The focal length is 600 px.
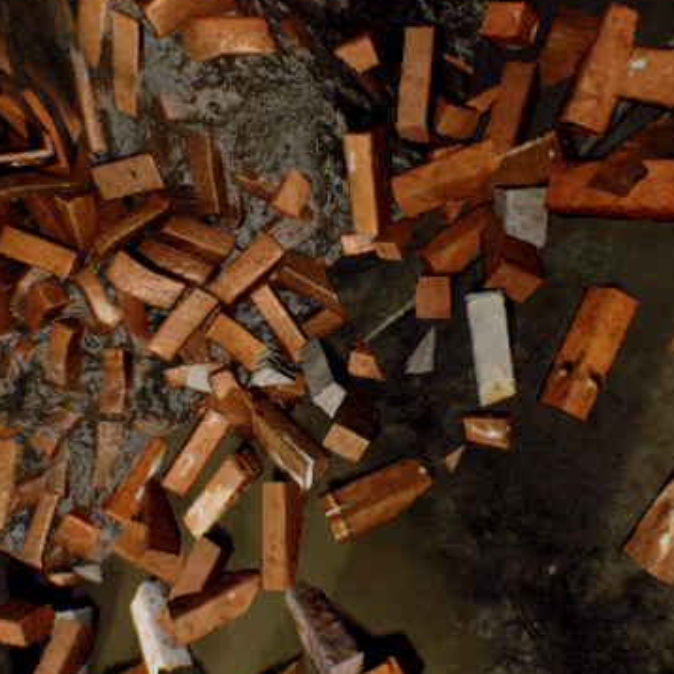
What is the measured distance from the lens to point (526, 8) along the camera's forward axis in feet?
5.74

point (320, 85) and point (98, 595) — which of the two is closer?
point (320, 85)

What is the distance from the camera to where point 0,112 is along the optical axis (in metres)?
2.34

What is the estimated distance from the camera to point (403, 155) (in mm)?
1911

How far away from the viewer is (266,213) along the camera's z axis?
2071 millimetres

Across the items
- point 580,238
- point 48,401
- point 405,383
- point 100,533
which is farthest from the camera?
point 100,533

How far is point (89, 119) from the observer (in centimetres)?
197

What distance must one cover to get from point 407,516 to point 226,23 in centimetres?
150

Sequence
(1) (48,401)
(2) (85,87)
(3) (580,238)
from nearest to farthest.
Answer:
(3) (580,238)
(2) (85,87)
(1) (48,401)

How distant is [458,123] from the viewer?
1.90m

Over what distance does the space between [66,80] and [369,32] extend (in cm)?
100

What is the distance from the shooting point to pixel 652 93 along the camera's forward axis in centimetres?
146

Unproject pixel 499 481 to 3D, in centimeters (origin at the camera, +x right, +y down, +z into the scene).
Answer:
(41, 36, 153)

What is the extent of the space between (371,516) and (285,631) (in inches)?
17.2

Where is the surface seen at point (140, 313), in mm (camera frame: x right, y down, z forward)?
(-638, -77, 1934)

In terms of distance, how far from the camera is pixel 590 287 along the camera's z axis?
4.99 ft

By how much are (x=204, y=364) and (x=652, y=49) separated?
1633 mm

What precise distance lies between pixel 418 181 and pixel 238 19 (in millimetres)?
698

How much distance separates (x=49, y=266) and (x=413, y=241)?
124 cm

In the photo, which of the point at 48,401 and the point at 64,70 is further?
the point at 48,401

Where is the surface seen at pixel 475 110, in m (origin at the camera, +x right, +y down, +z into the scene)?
(0.44, -0.72, 1.91)

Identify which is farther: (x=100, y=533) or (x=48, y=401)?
(x=100, y=533)

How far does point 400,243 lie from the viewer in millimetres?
1921
